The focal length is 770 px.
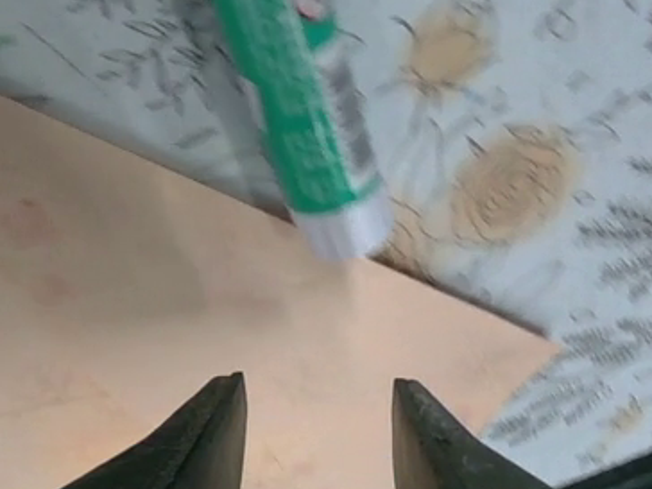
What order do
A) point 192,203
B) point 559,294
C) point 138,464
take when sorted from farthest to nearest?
point 559,294, point 192,203, point 138,464

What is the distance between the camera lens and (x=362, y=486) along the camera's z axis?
21.2 centimetres

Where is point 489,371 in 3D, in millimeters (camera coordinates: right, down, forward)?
(43, 34, 201)

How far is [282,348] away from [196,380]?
21 mm

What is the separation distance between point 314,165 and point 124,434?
0.084 m

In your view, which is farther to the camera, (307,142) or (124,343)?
(124,343)

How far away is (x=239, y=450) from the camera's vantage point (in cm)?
13.2

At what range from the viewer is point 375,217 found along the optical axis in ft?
0.494

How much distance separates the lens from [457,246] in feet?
0.596

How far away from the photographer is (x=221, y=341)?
0.172 metres

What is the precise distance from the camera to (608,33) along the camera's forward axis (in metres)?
0.163

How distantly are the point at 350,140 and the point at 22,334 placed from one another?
7.9 centimetres

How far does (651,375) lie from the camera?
0.223 meters

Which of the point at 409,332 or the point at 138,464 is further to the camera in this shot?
the point at 409,332

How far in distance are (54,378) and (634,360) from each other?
157 millimetres

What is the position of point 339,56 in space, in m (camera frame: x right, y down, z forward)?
(0.002, -0.032, 0.134)

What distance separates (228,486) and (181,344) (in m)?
0.059

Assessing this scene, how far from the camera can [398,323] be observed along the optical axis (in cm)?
18.4

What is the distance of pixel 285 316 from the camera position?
0.174 m

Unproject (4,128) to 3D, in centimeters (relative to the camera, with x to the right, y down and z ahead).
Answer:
(-5.8, -2.1, 14.0)

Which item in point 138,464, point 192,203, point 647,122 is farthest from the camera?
point 647,122

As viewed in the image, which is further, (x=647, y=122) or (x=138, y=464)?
(x=647, y=122)
